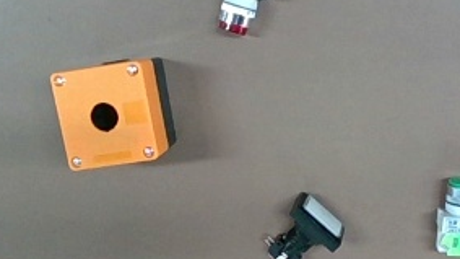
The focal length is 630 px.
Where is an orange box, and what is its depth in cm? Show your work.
Pixel: (114, 105)
Endpoints: (105, 64), (123, 164)
Size in the image = √((123 - 105)² + (164 - 64)²) = 102 px
True size ≈ 7.7 cm
Depth = focal length · true size / size in the image = 630 · 7.7 / 102 = 47.6 cm
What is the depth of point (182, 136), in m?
0.549
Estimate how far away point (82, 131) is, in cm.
48.6
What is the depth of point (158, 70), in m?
0.526
